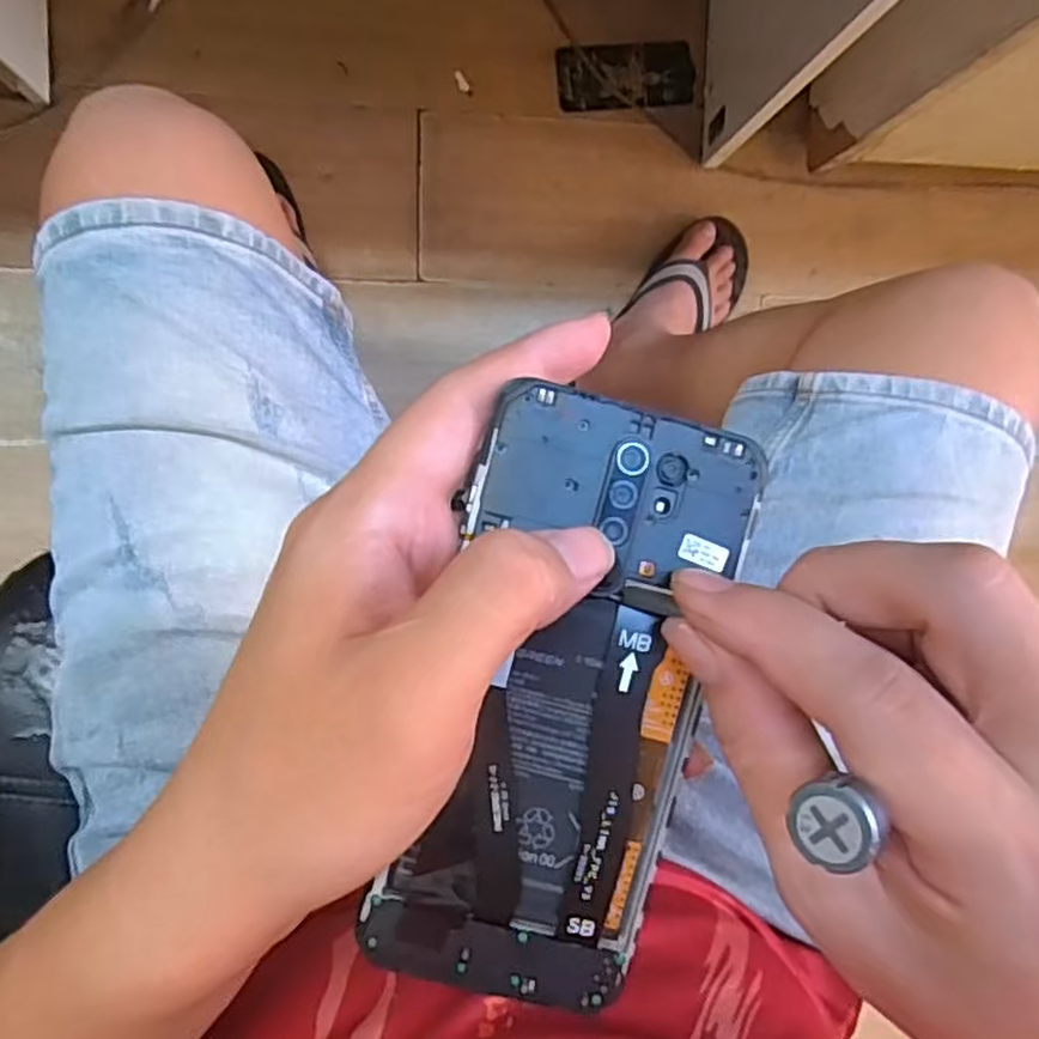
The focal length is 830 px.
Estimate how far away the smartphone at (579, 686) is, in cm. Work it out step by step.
Opposite edges: (631, 407), (468, 993)
Physical size across the line of sight ≈ 15.8 cm
Size in pixels = √((631 − 468)² + (993 − 407)²) = 608 px
Depth = focal length × physical size / size in pixels = 830 × 15.8 / 608 = 21.6 cm
